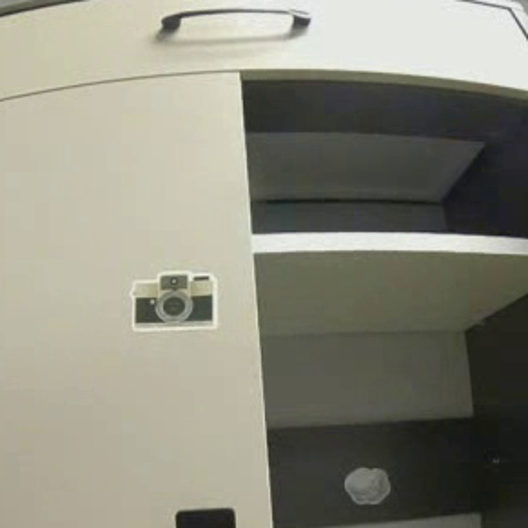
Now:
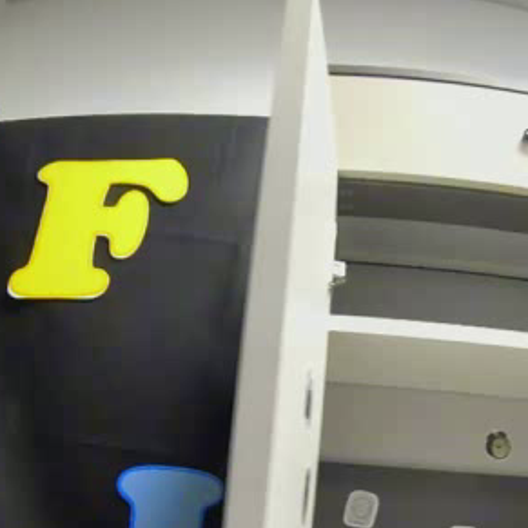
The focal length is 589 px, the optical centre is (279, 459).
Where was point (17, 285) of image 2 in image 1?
out of view
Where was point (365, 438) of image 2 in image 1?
hidden
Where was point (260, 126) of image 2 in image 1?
out of view
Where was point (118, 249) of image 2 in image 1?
out of view
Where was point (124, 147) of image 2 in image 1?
out of view
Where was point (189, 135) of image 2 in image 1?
out of view
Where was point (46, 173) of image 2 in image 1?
out of view
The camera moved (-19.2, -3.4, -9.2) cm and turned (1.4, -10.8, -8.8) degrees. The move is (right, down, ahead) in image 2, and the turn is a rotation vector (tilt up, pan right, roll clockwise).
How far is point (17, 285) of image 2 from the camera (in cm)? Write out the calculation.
Same point in image 1: out of view, so can't triangulate
Depth by eye: about 81.8 cm
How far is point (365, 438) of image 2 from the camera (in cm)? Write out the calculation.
Same point in image 1: hidden, so can't triangulate
Depth by eye: about 74.6 cm
